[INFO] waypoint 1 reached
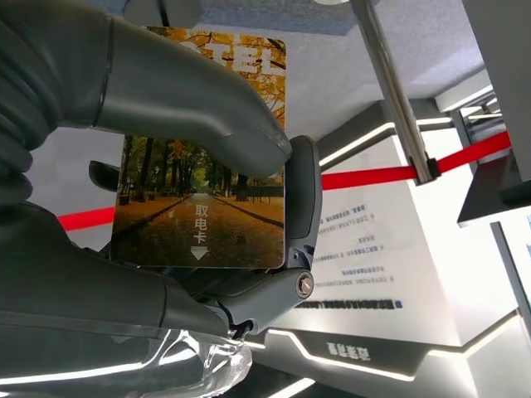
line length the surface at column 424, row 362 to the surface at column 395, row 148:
1.8m
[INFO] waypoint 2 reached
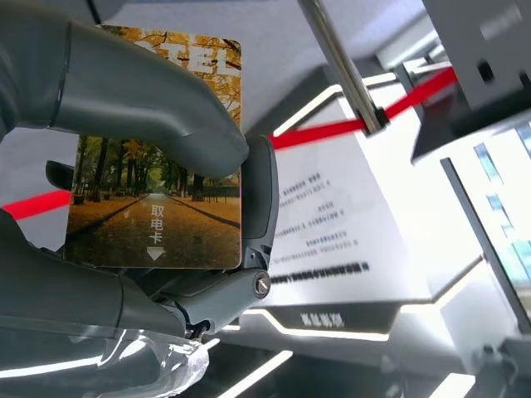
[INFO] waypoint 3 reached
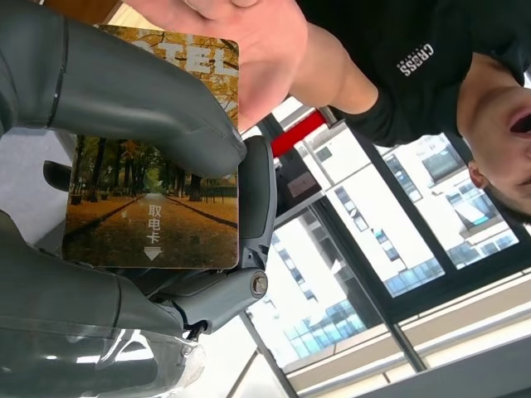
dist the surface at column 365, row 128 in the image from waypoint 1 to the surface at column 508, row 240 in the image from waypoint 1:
1.8m
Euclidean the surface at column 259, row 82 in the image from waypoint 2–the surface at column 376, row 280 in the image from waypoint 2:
2.0m
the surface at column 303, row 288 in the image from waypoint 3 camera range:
3.7m
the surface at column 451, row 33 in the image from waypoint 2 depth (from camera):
0.8m
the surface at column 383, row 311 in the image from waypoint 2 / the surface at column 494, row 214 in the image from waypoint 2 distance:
1.4m
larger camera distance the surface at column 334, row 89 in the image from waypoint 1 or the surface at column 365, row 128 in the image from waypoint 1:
the surface at column 365, row 128 in the image from waypoint 1
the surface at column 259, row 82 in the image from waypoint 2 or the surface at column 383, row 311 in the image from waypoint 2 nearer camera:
the surface at column 259, row 82 in the image from waypoint 2
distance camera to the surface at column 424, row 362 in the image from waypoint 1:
3.0m
